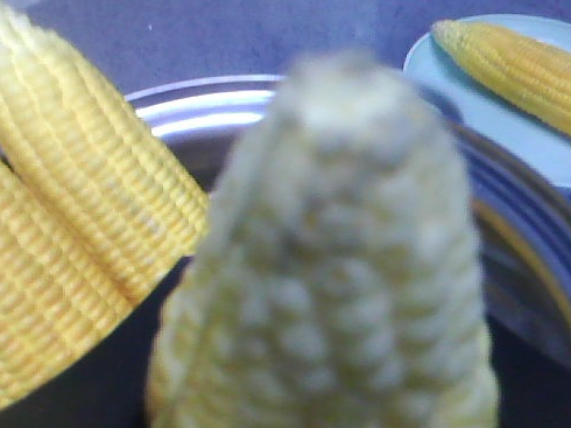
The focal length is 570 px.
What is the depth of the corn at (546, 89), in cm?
38.8
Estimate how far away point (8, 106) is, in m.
0.18
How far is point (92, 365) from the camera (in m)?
0.08
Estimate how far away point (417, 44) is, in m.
0.47
